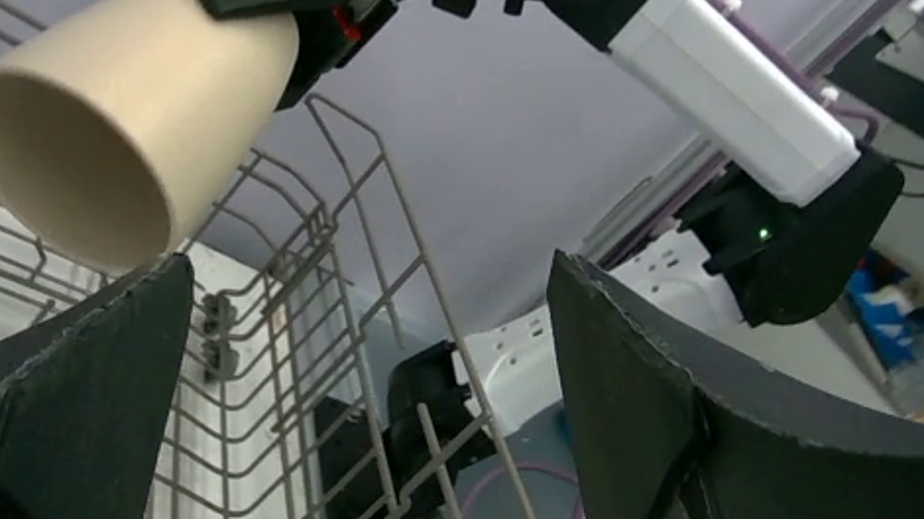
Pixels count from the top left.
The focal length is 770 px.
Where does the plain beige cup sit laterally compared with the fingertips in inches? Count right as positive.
-2.4
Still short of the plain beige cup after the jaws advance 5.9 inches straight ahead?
No.
